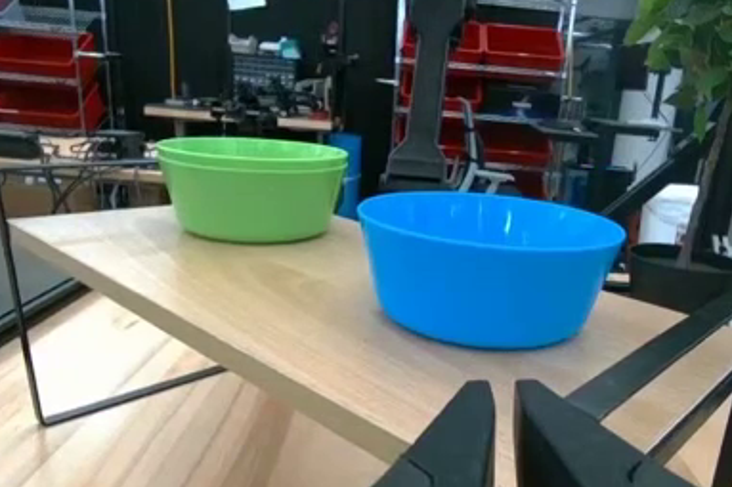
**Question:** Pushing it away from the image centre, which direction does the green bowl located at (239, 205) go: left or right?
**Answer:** left

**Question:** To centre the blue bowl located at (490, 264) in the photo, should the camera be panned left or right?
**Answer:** right

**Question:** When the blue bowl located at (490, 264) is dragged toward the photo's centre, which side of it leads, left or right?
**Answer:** left

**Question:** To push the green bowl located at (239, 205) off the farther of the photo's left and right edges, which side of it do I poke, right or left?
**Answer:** left

